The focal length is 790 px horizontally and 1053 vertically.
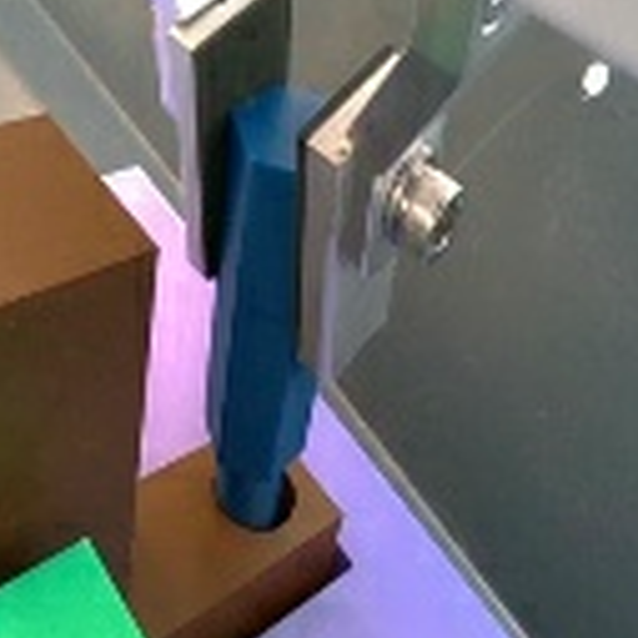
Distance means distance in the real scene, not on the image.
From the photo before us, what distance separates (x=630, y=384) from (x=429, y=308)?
0.070 m

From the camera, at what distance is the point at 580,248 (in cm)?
25.1

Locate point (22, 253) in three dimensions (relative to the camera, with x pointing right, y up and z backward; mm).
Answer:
(-36, 6, -94)

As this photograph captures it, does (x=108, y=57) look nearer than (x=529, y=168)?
No

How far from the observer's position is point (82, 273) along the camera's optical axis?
0.309 feet

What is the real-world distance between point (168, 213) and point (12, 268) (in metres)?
0.163

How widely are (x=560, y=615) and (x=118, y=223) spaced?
0.198 meters

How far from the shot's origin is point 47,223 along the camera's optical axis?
0.099m

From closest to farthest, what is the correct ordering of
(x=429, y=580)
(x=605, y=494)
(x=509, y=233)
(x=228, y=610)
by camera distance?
(x=228, y=610) → (x=429, y=580) → (x=605, y=494) → (x=509, y=233)

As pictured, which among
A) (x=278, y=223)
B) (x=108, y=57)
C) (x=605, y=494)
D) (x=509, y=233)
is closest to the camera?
(x=278, y=223)

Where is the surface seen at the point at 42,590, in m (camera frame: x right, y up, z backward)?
(-0.035, -0.026, -0.095)

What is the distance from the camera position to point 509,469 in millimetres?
264

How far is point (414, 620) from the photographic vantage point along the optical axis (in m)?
0.180

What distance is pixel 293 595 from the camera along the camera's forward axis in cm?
18.2

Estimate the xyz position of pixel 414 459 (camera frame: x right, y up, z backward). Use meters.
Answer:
(0.034, -0.038, -0.285)

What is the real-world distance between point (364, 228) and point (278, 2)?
41 mm

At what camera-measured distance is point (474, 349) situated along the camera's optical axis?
0.272 meters

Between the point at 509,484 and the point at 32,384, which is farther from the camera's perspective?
the point at 509,484

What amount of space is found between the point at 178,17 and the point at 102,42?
289 mm

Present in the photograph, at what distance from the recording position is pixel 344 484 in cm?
20.1

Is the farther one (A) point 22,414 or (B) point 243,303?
(B) point 243,303

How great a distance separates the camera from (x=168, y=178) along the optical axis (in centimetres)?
36.2

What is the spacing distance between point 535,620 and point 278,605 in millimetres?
113
